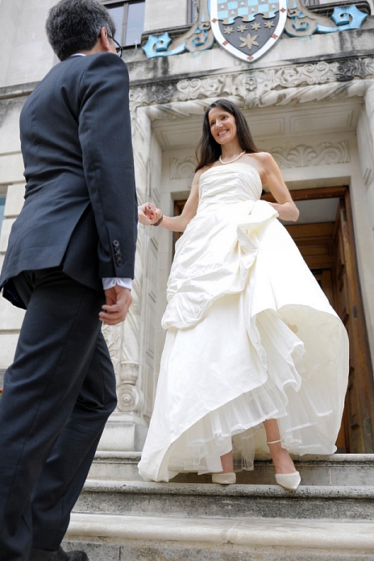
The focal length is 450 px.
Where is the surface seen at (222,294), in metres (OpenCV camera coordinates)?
(0.20, 0.08, 2.52)

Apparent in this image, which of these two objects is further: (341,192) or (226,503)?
(341,192)

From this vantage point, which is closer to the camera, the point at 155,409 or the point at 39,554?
the point at 39,554

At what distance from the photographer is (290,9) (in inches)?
227

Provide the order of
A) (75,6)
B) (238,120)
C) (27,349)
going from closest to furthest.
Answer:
(27,349)
(75,6)
(238,120)

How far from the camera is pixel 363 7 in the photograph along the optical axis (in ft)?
18.8

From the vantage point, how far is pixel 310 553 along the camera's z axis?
62.4 inches

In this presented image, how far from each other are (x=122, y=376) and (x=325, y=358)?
229cm

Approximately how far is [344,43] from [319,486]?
200 inches

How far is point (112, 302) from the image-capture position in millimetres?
1406

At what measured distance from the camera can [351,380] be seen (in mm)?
5375

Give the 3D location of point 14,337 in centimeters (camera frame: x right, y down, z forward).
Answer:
(-200, 67, 516)

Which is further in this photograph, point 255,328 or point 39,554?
point 255,328

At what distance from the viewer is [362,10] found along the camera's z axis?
573 centimetres

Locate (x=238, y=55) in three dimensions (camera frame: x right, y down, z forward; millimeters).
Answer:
(613, -2668, 5523)

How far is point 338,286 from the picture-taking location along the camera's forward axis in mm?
6565

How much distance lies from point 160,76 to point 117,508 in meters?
4.98

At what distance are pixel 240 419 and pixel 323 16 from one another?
542 cm

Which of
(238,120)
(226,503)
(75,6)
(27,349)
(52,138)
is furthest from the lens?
(238,120)

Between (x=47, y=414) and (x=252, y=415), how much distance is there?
4.21 ft

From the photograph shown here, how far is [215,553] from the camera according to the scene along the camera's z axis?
1.64 metres

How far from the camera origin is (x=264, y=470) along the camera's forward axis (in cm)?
265

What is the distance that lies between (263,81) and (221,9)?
1366mm
